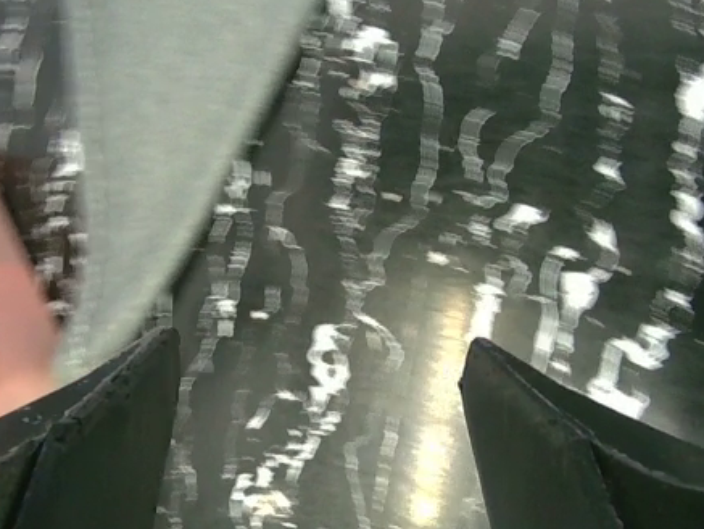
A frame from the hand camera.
> depth from camera for pixel (495,458)
No need to be exact. Reply in plain English.
From the lens, pixel (495,458) is about 12 centimeters away.
> depth from camera for pixel (82,242)
No need to be exact. Reply in plain English.
From the lens, pixel (82,242) is about 54 centimeters away.
> depth from camera for pixel (416,497)
No need to be exact. Reply in plain English.
From the lens, pixel (416,497) is about 37 centimeters away.
